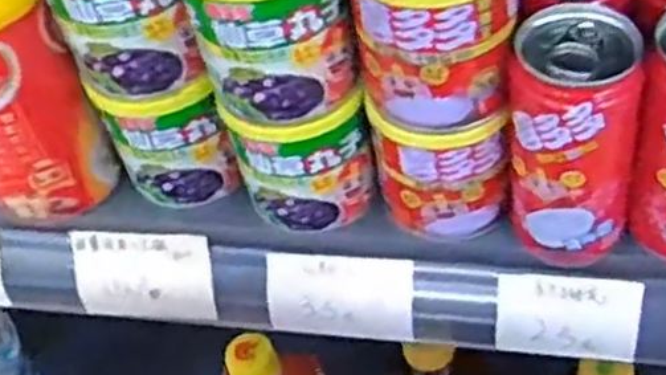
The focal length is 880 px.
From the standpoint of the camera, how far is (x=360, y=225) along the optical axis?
1.403 ft

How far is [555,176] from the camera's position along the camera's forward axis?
1.157 feet

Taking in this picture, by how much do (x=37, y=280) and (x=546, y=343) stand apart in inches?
10.22

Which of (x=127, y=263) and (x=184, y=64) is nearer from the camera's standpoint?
(x=184, y=64)

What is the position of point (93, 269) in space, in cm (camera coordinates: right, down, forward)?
(-11.6, 4.0, 45.6)

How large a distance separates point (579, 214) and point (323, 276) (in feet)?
0.417

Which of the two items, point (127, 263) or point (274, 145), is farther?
point (127, 263)

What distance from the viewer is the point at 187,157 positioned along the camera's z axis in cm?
42.6

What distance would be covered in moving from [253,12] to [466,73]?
0.273 ft

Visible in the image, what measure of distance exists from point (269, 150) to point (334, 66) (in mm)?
51

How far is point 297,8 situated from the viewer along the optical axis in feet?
1.101

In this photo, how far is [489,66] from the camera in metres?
0.342

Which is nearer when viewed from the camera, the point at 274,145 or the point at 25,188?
the point at 274,145

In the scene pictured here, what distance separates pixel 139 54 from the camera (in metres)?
0.381

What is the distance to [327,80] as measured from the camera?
367mm

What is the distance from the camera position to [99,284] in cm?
45.8

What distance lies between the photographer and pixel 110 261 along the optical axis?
0.453m

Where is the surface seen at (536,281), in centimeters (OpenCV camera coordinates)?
(9.4, 4.3, 40.0)

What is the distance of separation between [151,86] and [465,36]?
0.476 feet

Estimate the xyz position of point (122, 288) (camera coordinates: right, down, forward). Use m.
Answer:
(-0.102, 0.049, 0.455)

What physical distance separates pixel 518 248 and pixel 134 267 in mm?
188
